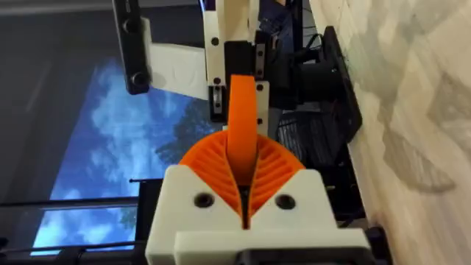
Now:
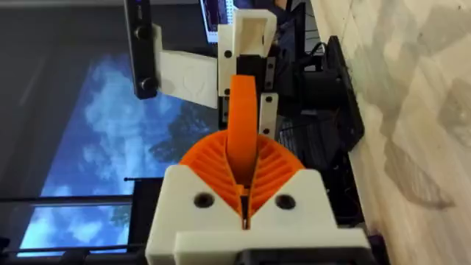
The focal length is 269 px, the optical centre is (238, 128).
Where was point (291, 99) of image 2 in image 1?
[287, 90]
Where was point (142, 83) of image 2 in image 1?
[133, 78]
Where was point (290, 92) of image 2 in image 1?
[285, 83]
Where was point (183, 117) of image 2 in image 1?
[188, 119]
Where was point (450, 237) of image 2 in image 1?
[449, 223]
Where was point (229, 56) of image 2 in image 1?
[217, 43]
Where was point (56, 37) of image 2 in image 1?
[61, 43]
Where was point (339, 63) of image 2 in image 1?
[335, 53]
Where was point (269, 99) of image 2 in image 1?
[260, 87]
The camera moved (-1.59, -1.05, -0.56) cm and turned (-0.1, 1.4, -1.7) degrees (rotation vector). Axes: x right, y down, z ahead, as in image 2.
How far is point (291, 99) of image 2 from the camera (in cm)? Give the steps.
Match in image 1: (287, 90)
Lens distortion: small
Corrected for the turn = (287, 90) rotated by (0.1, -1.4, 1.7) degrees = (281, 91)
Parallax in x = 281 - 291 = -10 px
Pixels from centre = 281 - 238 = 43 px
Depth = (focal length * move right - pixels from centre * move ahead) / parallax = (269 * (-1.59) - 43 * (-0.56)) / (-10) = (-427.71 - (-24.08)) / (-10) = -403.63 / (-10) = 40.4 cm
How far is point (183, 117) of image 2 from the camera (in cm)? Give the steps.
Match in image 1: (188, 119)
Lens distortion: small
Corrected for the turn = (188, 119) rotated by (0.1, -1.4, 1.7) degrees = (181, 117)
Parallax in x = 181 - 183 = -2 px, too small to triangulate
Depth by eye ~ 244.9 cm
